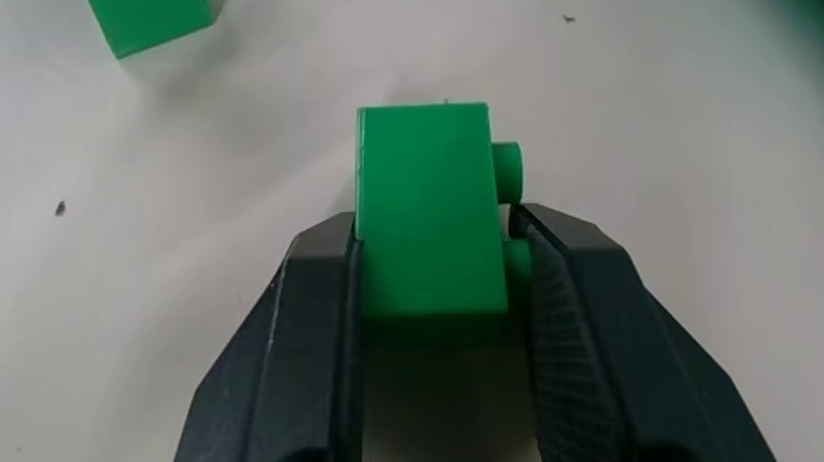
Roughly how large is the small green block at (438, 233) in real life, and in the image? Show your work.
Real size ≈ 3.2 cm
Opposite edges: (438, 106), (438, 342)
Size in pixels = 342 - 106 = 236 px
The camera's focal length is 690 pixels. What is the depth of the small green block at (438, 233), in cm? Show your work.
Depth = focal length * real size / size in pixels = 690 * 3.2 / 236 = 9.4 cm
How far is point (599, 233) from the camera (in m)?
0.08
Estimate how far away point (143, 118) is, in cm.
12.5
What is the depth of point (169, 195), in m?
0.12
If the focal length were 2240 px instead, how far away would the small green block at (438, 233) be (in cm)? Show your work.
Depth = focal length * real size / size in pixels = 2240 * 3.2 / 236 = 30.4 cm
